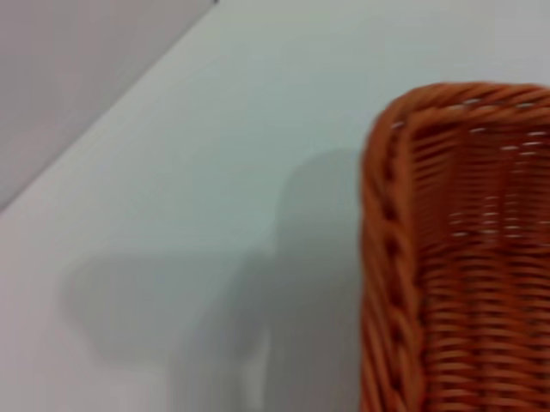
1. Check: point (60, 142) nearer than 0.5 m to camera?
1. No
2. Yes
2
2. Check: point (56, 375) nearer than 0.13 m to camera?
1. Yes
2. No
2
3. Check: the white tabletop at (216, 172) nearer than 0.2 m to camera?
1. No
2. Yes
1
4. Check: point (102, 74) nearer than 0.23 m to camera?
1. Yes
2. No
2
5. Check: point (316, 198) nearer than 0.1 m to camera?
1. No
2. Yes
1
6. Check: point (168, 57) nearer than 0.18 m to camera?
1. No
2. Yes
1
